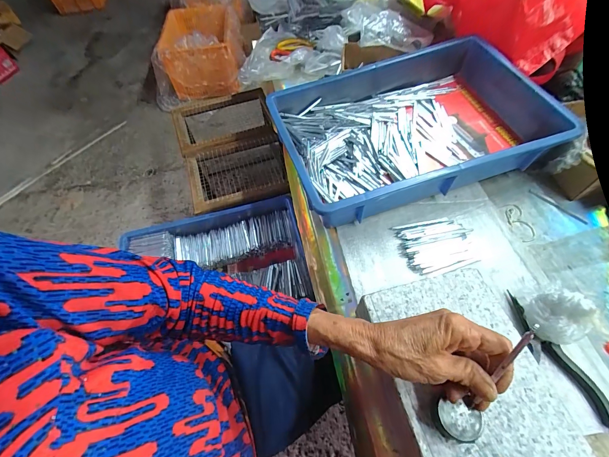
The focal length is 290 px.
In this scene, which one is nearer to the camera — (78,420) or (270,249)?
(78,420)

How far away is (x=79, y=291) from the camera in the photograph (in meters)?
0.20

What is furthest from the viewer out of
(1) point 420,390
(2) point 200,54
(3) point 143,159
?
(2) point 200,54

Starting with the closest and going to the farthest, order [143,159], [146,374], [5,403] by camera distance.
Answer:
[5,403] < [146,374] < [143,159]

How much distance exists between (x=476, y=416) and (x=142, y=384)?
10.91 inches

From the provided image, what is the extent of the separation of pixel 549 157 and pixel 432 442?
0.48 m

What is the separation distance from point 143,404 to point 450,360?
238 mm

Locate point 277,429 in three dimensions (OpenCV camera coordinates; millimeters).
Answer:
(-35, 264, 386)

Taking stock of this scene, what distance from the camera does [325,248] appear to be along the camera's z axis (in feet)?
1.52

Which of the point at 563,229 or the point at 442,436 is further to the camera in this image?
the point at 563,229

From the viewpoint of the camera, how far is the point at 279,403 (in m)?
0.39

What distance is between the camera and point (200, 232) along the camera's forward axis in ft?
2.52

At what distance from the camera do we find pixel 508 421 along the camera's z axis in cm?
26.2

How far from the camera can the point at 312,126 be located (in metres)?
0.55

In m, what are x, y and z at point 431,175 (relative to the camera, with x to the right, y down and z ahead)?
(0.179, -0.074, 0.414)

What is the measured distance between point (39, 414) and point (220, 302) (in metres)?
0.15

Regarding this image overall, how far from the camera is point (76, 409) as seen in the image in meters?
0.17

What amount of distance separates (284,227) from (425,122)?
39.6 cm

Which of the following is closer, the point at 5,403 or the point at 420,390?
the point at 5,403

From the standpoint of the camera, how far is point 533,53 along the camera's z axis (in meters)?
0.54

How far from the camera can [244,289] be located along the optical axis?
29.5cm

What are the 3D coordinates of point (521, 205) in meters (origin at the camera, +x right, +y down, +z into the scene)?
(0.358, -0.038, 0.483)

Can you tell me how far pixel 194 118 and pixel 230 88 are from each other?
0.27 meters
